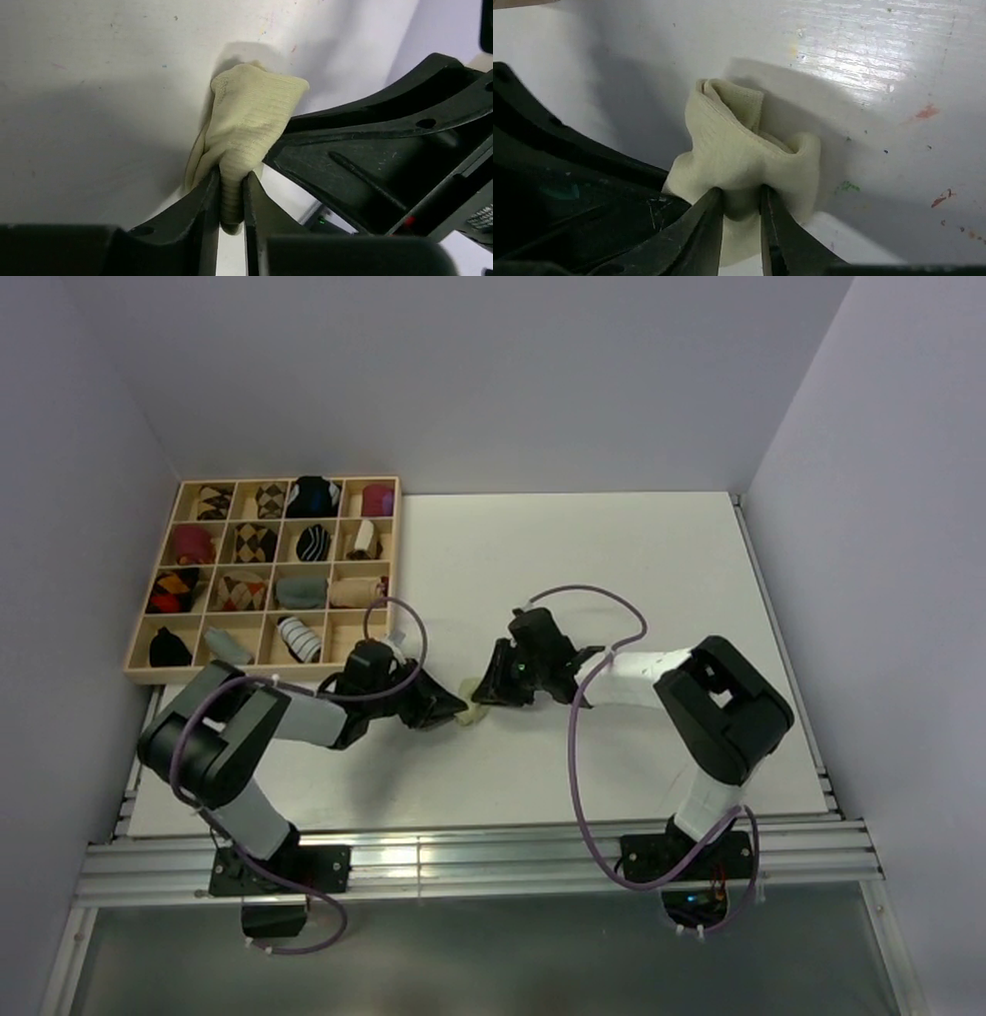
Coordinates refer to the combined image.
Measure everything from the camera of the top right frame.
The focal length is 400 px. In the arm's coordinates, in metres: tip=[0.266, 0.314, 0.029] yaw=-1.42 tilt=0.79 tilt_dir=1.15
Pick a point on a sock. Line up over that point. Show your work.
Sock: at (742, 161)
Spot straight below the gripper: (741, 197)
Offset right in the image ≈ 0.005 m
Offset up in the image ≈ 0.019 m
Image right, in the arm's axes = (cos(yaw), sin(yaw)) = (cos(-1.42), sin(-1.42)) = (0.150, -0.989)
Image up, in the arm's axes = (-sin(yaw), cos(yaw)) = (0.989, 0.150)
Move = offset right × image right + offset up × image up = 0.005 × (0.150, -0.989) + 0.019 × (0.989, 0.150) = (0.020, -0.002) m
New position = tip + move = (0.266, 0.314) + (0.020, -0.002) = (0.286, 0.312) m
Length of the move = √(0.020² + (-0.002)²) = 0.02010 m
Lined up before moving (within 0.02 m)? 0.02010 ≥ 0.02, so no
